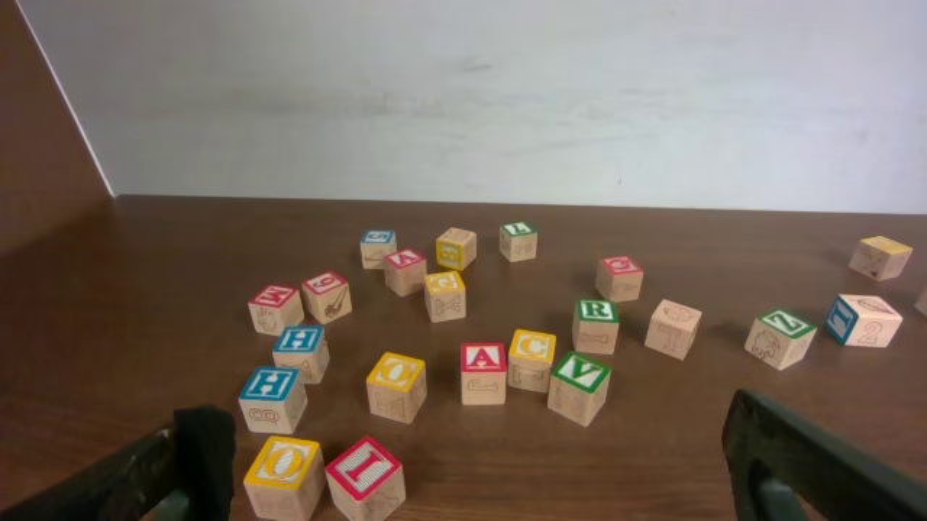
If you faced the camera, which of your ears, left or right, would be farther from the cube at pixel (271, 398)?
Answer: left
Should someone behind the camera, looking the same way, grab the cube at pixel (271, 398) with their left or right hand to avoid reaching across their body?
Answer: left
With the camera turning rightward, would whatever is at the centre of the current view leave the shot later or earlier than the block at pixel (863, 320)?
Answer: earlier
